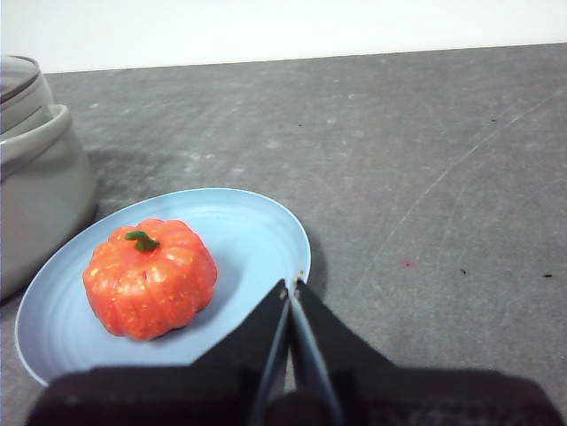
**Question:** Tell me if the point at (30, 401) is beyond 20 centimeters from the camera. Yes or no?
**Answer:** Yes.

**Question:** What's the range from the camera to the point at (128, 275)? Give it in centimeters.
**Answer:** ~23.6 centimeters.

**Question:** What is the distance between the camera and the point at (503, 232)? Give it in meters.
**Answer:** ~0.305 meters.

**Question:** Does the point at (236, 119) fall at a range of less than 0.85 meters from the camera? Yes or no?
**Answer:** Yes.

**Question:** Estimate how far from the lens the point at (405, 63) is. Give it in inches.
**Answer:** ~25.5 inches.

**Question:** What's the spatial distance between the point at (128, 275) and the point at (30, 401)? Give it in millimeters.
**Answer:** ~97 millimeters.

